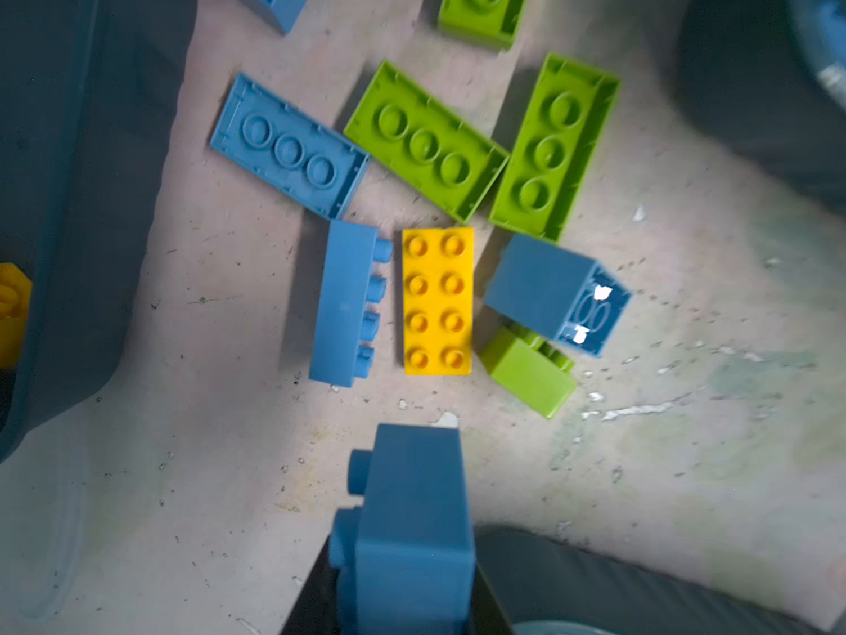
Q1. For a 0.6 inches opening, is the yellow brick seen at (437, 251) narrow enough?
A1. No

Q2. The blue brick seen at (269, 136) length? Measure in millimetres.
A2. 63 millimetres

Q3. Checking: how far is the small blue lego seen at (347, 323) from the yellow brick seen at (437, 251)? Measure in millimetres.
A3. 51 millimetres

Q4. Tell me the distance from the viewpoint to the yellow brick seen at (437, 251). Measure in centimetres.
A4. 17.0 centimetres

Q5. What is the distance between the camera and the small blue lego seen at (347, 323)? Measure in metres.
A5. 0.158 metres

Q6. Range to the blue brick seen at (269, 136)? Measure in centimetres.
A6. 16.0 centimetres

